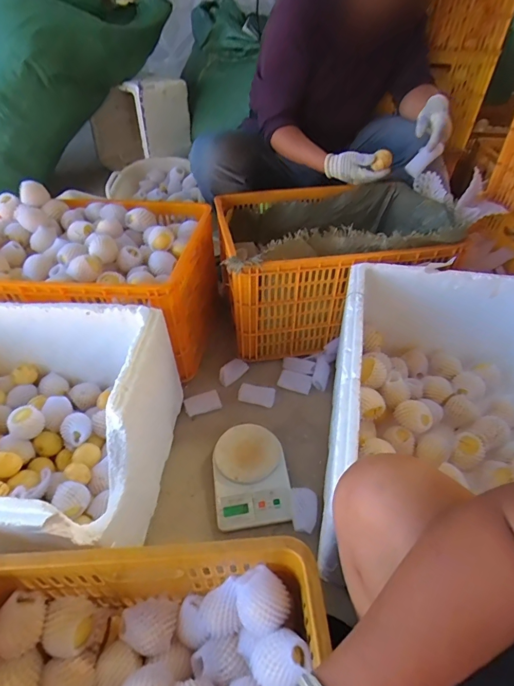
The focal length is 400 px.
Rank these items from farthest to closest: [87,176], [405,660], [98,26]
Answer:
[87,176], [98,26], [405,660]

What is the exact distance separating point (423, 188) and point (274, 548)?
120.9 cm

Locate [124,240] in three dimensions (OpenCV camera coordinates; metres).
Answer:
(-0.350, -0.271, 1.059)

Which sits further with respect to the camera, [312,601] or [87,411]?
[87,411]

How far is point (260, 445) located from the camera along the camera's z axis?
0.867 m

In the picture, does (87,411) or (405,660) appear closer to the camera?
(405,660)

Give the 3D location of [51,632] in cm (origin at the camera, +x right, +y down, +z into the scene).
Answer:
(-25.7, 36.2, 50.0)

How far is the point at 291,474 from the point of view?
84.0 cm

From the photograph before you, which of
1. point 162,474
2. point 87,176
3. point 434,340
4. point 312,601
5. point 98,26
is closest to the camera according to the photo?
point 312,601

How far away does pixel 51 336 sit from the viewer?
0.874 metres

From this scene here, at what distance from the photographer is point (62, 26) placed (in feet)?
4.415

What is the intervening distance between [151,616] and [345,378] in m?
0.442

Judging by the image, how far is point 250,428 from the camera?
0.894m

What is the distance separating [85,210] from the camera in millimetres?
1101

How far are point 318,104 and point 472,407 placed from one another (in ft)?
3.023

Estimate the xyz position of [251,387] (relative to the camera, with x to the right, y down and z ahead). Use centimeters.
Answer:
(-1.4, 11.5, 102.1)

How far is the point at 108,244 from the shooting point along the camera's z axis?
0.958 m

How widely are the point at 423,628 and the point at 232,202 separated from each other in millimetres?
1114

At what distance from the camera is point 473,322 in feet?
3.112

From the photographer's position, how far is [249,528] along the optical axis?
78.0cm

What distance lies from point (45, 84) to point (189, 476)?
1505 millimetres

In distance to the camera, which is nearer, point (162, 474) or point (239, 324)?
point (162, 474)

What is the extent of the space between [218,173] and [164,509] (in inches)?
34.04
